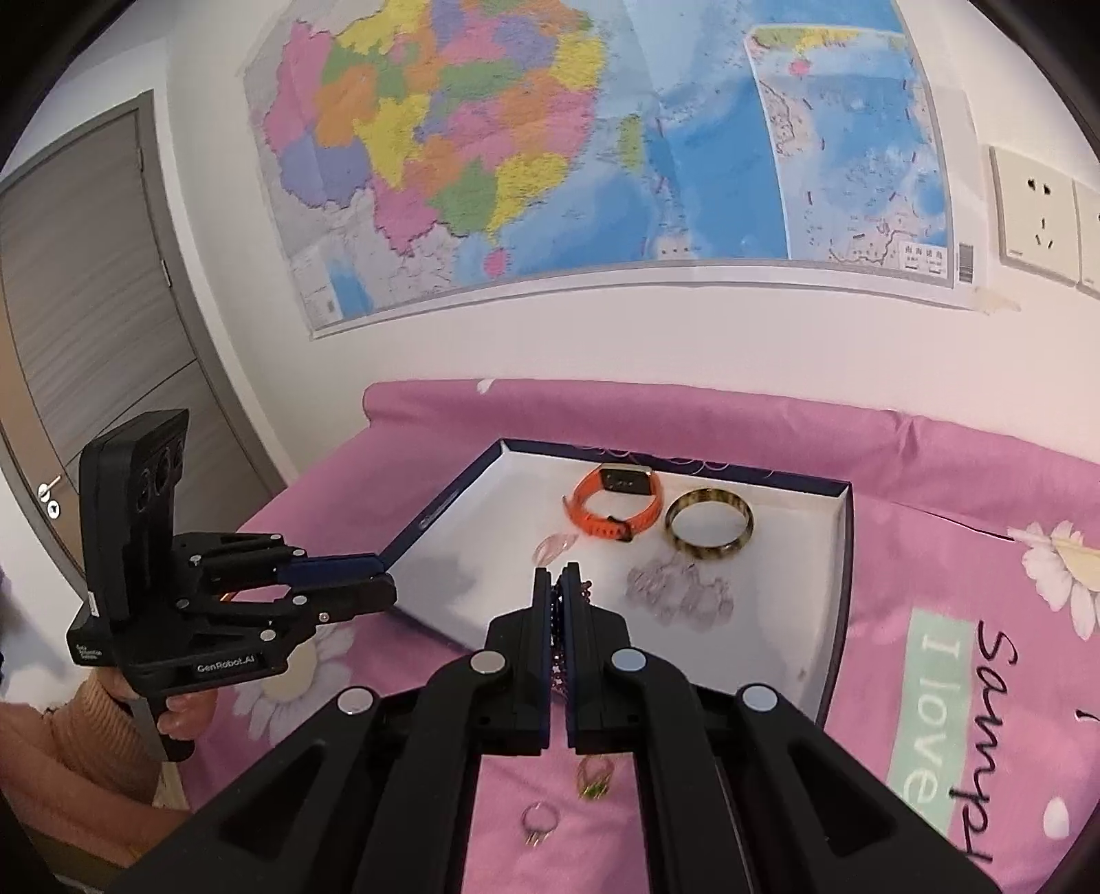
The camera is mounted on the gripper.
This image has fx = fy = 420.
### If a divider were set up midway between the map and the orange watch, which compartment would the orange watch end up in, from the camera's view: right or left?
Right

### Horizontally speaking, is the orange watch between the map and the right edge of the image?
Yes

